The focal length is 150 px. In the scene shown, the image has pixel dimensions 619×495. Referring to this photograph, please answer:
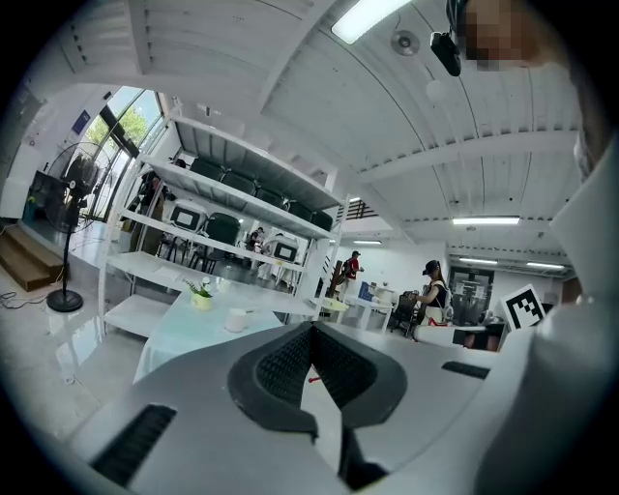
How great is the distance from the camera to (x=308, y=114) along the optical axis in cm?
155.3

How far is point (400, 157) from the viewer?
1.766m

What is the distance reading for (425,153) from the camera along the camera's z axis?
1443 mm

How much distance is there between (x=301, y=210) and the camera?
146.8 centimetres

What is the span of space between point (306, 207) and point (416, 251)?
4.414 m

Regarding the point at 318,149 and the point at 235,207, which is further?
the point at 318,149

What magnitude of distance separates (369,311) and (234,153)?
2.643 m

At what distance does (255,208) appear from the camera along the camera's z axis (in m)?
1.339

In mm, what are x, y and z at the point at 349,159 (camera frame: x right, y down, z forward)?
(671, -1501, 2186)

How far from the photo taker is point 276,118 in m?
1.622

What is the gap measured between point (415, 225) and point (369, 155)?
235.6 centimetres

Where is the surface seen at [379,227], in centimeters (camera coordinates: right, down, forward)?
(200.2, -58.7, 392.5)

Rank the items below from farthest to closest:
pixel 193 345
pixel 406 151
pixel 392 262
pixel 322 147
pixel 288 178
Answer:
pixel 392 262
pixel 322 147
pixel 406 151
pixel 288 178
pixel 193 345

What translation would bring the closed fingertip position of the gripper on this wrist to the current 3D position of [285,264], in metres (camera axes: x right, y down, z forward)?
(-0.222, 0.093, 1.178)

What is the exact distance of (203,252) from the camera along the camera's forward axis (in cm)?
209.6

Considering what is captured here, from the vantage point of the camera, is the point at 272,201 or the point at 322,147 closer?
the point at 272,201

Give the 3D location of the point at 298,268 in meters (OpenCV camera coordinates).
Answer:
(-0.106, 0.191, 1.357)

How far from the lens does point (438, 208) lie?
2.457 metres

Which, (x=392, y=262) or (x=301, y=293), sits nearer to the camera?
(x=301, y=293)

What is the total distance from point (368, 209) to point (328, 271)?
13.414 ft

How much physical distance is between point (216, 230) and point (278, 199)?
63.3 centimetres

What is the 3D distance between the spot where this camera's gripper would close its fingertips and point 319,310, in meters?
1.545

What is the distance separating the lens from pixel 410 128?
127.4 cm

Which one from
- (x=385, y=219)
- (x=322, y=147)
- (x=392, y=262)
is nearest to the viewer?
(x=322, y=147)

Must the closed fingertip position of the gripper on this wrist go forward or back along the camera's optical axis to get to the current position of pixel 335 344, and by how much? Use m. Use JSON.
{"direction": "back", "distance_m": 0.029}

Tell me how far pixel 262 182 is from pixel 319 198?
0.742 meters

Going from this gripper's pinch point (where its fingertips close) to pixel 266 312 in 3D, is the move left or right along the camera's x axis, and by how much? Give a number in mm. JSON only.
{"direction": "left", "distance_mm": 321}
